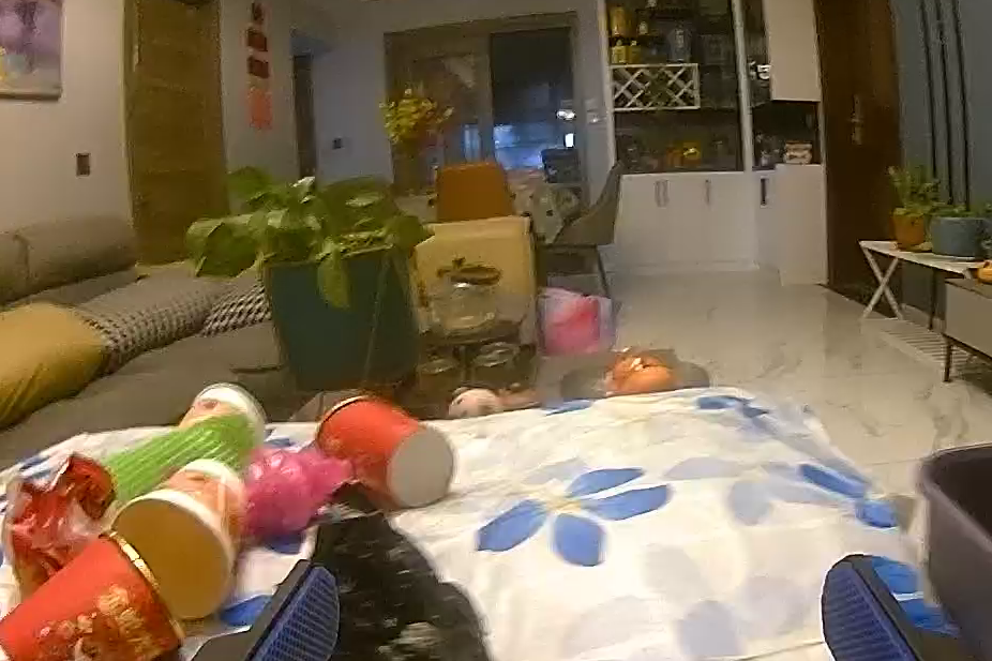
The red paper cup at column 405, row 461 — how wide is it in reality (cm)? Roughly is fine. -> about 5 centimeters
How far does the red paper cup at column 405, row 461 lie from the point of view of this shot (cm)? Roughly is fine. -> about 40 centimeters
